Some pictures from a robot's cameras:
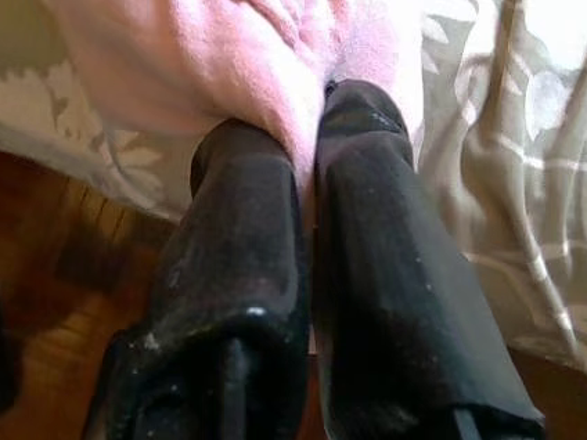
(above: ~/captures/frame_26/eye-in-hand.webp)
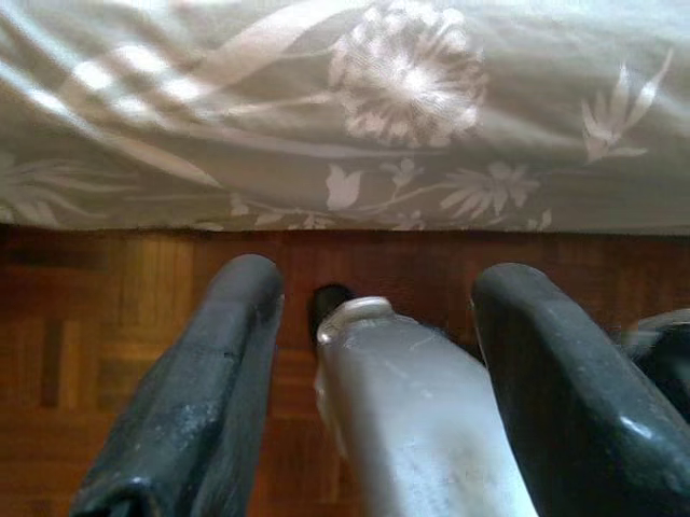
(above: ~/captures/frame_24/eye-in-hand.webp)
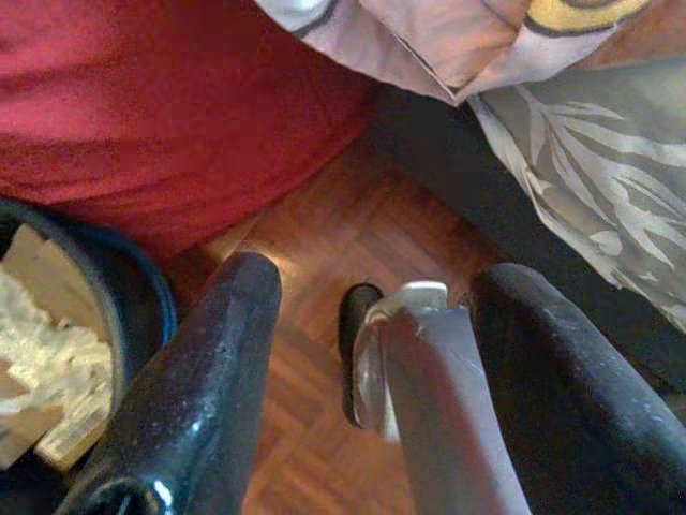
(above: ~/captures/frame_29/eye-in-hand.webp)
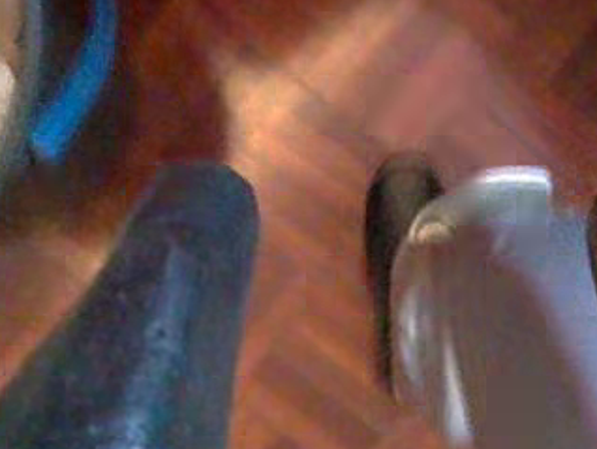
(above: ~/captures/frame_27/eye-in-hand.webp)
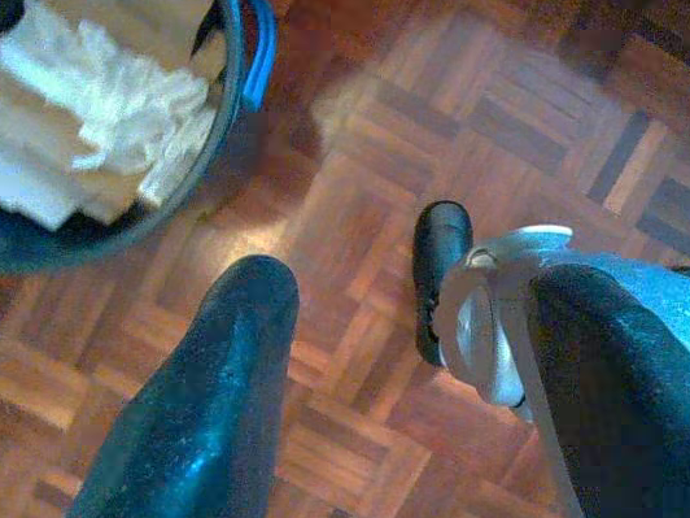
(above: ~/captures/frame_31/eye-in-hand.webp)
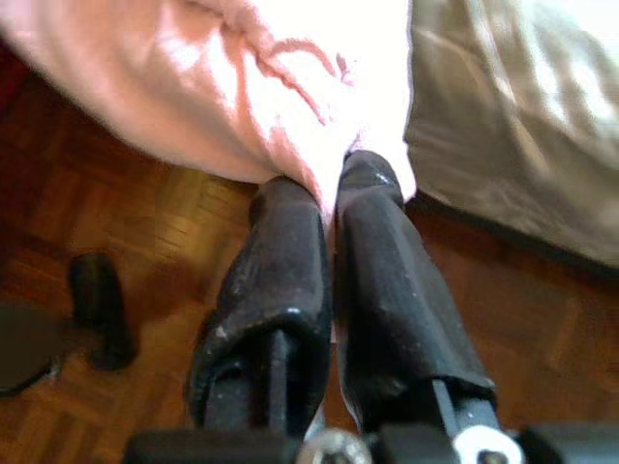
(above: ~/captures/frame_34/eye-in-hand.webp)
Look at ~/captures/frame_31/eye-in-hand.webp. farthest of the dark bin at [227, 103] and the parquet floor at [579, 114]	the parquet floor
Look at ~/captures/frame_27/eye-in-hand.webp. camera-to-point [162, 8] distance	63.3 cm
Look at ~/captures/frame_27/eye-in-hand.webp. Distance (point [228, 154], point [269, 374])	18.8 cm
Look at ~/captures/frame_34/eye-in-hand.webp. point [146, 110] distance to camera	10.4 cm
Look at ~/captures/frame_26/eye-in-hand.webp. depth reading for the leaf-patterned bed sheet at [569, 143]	25.8 cm
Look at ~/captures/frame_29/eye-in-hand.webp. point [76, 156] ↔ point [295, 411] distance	44.6 cm
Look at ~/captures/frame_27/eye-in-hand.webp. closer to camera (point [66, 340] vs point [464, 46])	point [66, 340]
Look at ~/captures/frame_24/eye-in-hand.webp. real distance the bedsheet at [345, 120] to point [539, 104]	11.4 cm
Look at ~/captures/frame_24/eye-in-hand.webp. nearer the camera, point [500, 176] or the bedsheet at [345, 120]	the bedsheet at [345, 120]
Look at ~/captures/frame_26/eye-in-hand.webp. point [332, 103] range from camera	8.1 cm
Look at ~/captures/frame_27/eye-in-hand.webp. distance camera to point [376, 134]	62.9 cm
